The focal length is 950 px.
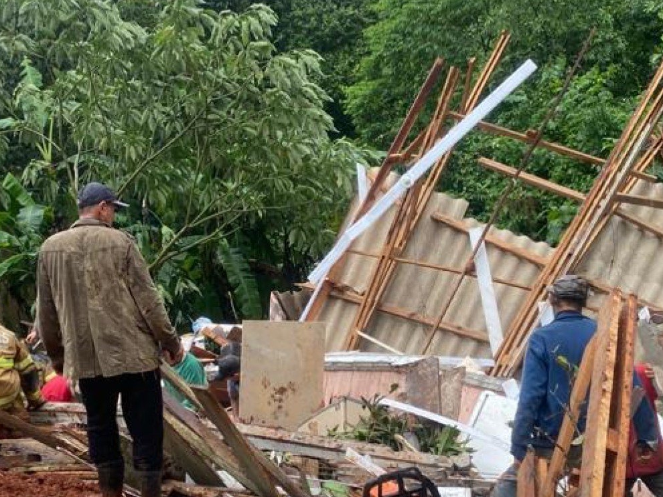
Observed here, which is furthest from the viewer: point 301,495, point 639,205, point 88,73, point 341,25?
point 341,25

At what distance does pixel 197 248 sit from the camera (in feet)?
42.6

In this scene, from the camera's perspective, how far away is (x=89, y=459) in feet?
17.5

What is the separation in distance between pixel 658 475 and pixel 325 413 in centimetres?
306

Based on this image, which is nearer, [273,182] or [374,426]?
[374,426]

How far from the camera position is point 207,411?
16.1 feet

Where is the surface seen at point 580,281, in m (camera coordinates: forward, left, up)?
(4.57, -1.17, -0.16)

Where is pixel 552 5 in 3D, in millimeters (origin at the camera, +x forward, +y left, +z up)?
(16307, -3661, 4059)

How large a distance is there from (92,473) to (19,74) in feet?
34.6

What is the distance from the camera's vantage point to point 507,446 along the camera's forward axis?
6.45 meters

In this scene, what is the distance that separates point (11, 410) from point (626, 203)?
5656mm

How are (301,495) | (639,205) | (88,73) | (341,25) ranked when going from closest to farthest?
(301,495) < (639,205) < (88,73) < (341,25)

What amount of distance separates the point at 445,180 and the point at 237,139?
4293mm

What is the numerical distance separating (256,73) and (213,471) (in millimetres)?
6944

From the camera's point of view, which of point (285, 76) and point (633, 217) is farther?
point (285, 76)

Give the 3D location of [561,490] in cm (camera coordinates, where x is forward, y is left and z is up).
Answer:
(420, -101, -107)

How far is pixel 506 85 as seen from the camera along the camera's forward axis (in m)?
8.85

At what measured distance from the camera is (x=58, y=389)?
700 cm

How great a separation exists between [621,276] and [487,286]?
121cm

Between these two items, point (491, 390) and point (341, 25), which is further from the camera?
point (341, 25)

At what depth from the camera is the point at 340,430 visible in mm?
6929

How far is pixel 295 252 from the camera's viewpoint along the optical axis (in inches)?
549

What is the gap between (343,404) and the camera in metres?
7.23
